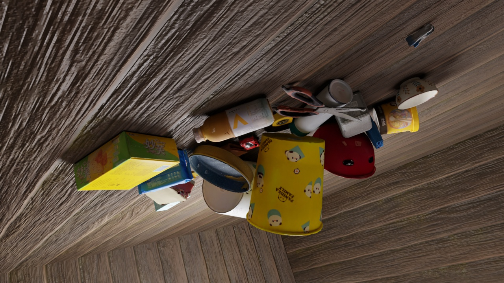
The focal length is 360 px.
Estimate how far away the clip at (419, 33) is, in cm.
74.8
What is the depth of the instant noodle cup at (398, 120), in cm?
115.1
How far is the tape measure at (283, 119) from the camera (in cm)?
96.4
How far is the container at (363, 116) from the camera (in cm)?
102.7
